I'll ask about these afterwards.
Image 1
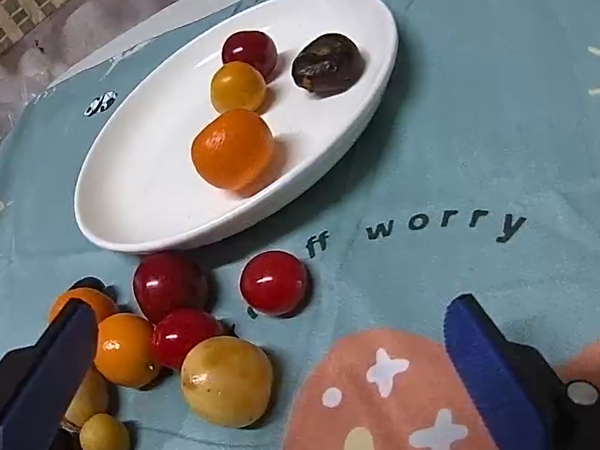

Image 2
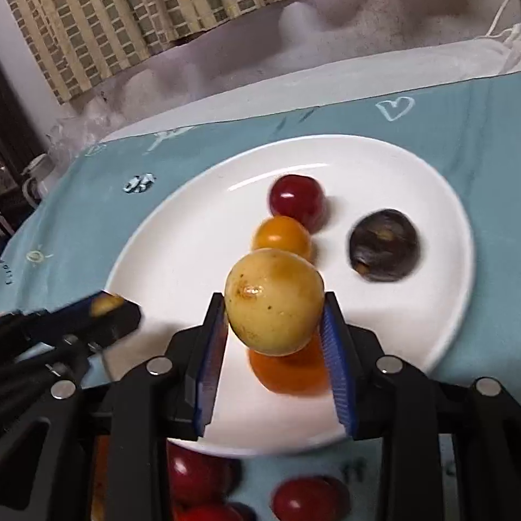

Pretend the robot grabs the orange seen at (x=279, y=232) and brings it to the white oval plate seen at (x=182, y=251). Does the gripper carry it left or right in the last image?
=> left
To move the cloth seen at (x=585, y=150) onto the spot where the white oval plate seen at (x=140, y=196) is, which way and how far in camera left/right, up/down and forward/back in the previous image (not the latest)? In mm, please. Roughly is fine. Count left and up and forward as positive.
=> (224, -25, 171)
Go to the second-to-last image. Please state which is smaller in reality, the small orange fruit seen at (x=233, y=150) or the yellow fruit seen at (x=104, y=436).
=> yellow fruit
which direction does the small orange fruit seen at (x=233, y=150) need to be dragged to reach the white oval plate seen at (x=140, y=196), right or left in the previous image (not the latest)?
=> left
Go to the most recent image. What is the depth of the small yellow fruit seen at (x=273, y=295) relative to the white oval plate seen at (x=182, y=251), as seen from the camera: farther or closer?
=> closer
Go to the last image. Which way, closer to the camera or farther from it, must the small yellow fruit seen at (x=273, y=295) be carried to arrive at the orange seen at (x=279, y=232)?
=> farther
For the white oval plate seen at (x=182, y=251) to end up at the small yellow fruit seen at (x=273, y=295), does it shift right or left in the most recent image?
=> right
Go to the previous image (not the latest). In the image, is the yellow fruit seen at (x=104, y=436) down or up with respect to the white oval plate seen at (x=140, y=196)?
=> down
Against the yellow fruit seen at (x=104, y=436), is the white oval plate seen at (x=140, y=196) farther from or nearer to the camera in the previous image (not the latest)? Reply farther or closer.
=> farther
